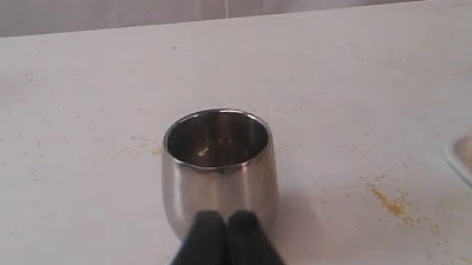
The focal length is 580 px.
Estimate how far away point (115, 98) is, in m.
0.567
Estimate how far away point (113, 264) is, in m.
0.366
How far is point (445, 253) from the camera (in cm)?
35.9
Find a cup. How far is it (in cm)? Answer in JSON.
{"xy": [217, 151], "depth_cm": 38.6}
